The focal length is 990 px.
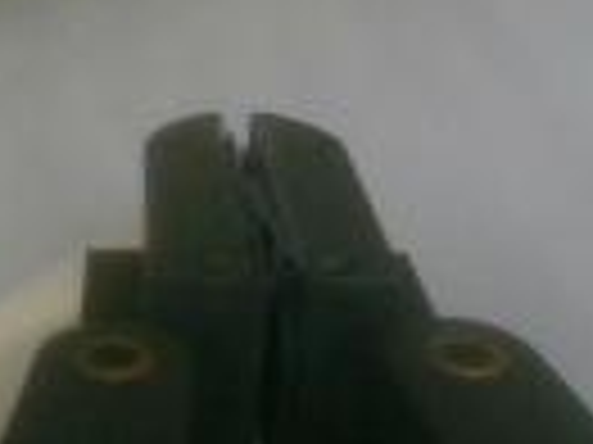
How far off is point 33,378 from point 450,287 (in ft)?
0.30

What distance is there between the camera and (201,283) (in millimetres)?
76

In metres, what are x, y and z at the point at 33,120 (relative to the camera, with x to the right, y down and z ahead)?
(-0.042, -0.016, 0.153)

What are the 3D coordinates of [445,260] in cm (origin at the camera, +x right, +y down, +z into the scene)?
(2.1, 0.5, 15.3)

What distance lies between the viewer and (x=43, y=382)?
0.07m

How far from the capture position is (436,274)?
15.2 cm

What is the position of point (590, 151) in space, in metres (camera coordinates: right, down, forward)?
(0.045, -0.011, 0.161)

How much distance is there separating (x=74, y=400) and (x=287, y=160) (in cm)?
3.5

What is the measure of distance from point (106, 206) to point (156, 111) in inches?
0.70

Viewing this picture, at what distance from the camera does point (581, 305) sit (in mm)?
153

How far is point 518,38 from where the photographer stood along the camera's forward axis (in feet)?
0.55

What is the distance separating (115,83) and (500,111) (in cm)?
6.1

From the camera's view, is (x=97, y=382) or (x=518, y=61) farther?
(x=518, y=61)

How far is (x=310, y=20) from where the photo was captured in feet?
0.54

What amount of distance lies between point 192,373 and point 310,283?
13 millimetres

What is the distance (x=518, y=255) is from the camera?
0.505 feet

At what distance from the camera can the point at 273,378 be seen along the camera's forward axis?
0.08 m

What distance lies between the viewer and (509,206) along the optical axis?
0.513ft
